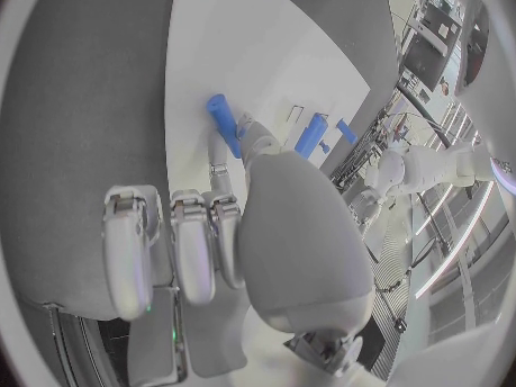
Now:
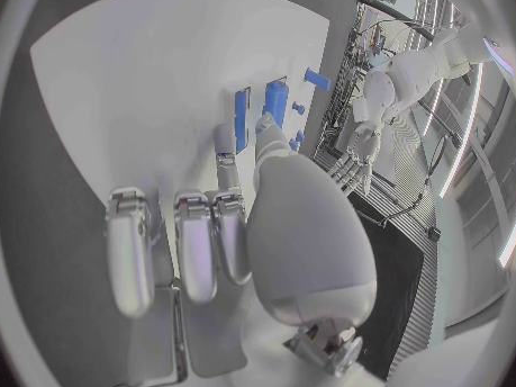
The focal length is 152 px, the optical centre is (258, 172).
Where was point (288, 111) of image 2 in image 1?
[317, 144]
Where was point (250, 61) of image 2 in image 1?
[311, 86]
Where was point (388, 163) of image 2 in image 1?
[378, 241]
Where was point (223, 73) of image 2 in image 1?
[294, 82]
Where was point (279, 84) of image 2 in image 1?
[322, 118]
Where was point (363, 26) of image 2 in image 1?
[393, 110]
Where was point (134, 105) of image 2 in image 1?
[240, 56]
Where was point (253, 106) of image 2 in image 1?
[299, 123]
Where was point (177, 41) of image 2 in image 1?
[283, 39]
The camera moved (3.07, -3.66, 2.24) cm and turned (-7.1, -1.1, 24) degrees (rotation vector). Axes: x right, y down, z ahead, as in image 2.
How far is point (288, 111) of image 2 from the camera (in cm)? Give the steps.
In image 1: (317, 144)
Lens distortion: too large to triangulate
Depth by eye ~ 23.5 cm
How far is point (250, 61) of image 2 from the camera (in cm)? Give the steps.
In image 1: (311, 86)
Lens distortion: too large to triangulate
Depth by eye ~ 12.5 cm
